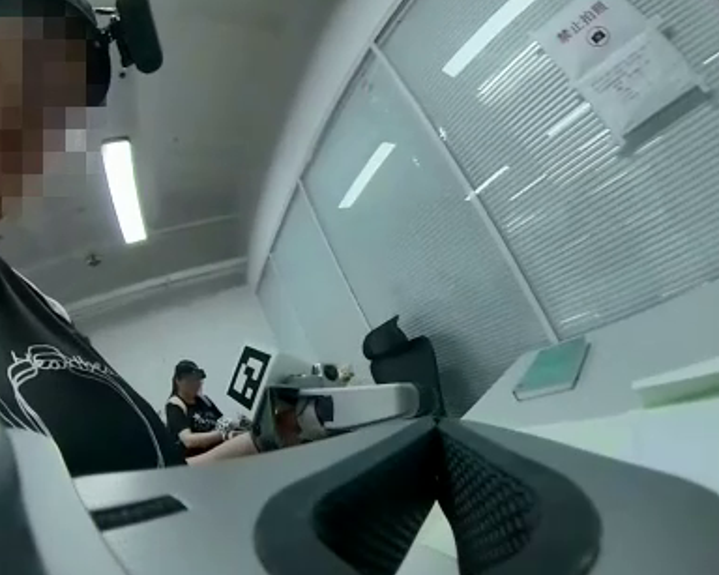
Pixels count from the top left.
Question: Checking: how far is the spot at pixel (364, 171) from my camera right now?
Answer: 1553 mm

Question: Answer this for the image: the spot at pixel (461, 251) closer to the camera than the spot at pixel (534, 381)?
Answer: no

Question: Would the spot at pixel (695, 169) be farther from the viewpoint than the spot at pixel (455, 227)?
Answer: no

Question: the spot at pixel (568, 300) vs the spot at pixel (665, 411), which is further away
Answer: the spot at pixel (568, 300)

